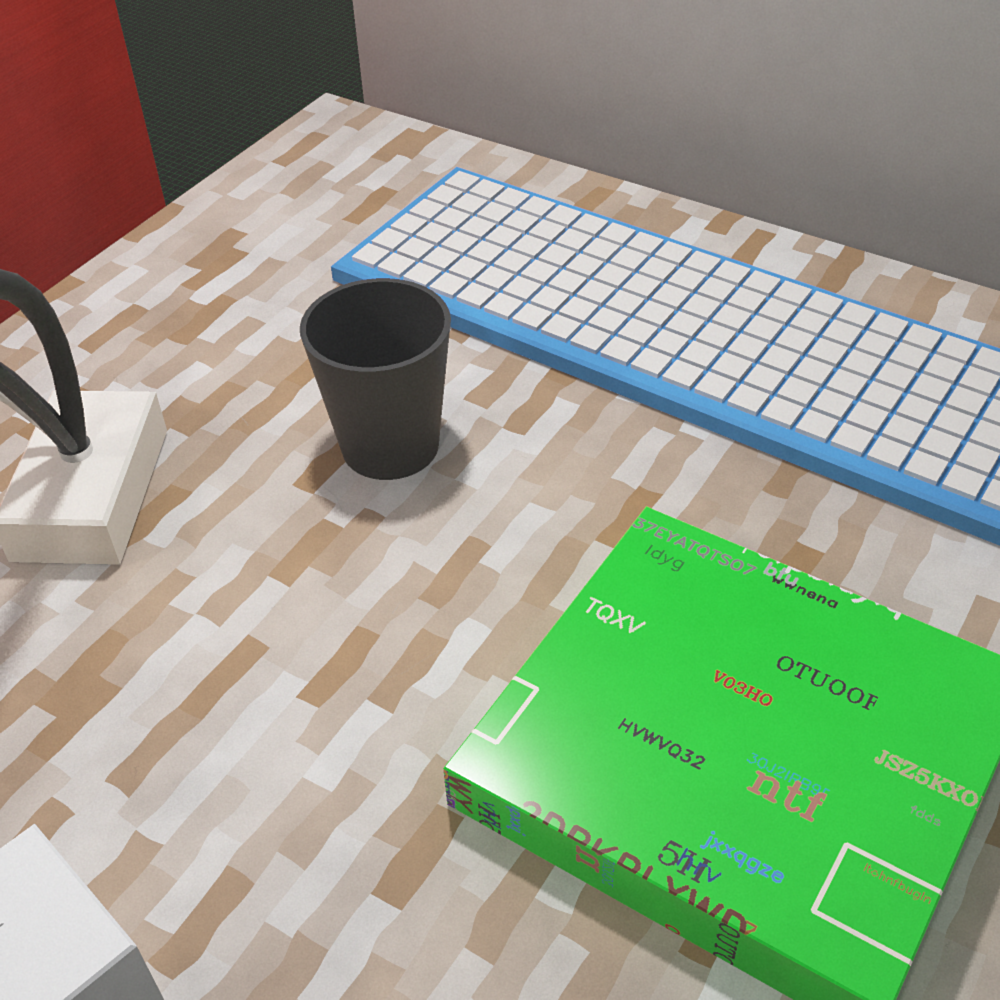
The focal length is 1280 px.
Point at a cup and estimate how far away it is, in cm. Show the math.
Pixel: (382, 399)
Edges: (361, 474), (379, 278)
Span in the image = √((379 − 361)² + (474 − 278)²) = 197 px
Physical span ≈ 9.8 cm
Distance = focal length × physical span / span in the image = 1280 × 9.8 / 197 = 63.7 cm
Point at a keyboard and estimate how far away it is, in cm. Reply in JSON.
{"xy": [710, 342], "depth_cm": 69.1}
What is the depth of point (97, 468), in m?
0.61
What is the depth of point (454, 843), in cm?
50.3
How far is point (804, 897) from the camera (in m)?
0.45
